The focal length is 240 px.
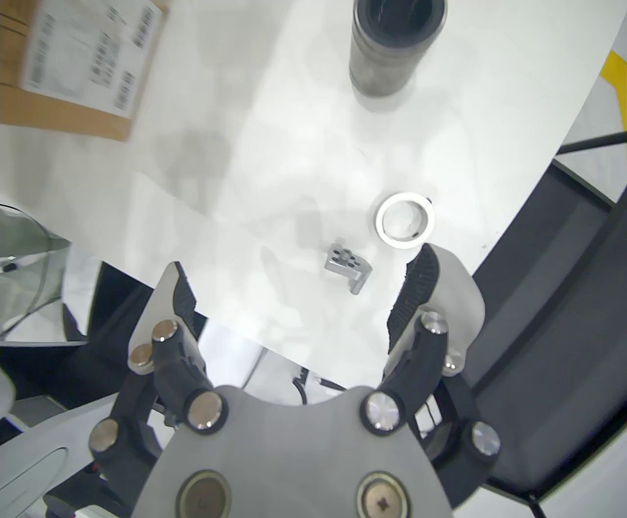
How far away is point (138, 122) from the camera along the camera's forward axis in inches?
8.94

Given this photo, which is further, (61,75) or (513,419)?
(513,419)

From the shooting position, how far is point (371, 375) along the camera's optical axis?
0.257 meters

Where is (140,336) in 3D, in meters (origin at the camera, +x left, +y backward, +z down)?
(0.060, -0.084, 0.032)

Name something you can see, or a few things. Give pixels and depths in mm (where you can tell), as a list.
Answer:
- ring (405, 220)
- bracket (349, 270): 203 mm

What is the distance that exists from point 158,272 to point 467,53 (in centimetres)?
36.2

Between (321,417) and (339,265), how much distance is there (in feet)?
0.502

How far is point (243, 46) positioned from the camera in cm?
19.6

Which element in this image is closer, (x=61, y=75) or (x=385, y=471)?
(x=385, y=471)

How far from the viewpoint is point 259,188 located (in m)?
0.225

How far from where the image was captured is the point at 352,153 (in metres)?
0.203

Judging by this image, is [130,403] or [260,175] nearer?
[130,403]

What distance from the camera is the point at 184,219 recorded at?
0.804 feet

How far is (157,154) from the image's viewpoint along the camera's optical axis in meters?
0.232

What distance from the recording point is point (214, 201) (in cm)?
23.5

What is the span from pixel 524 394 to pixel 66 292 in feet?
3.779

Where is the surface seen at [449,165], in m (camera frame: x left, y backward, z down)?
(-0.125, -0.192, -0.071)

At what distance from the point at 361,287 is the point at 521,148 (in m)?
0.181
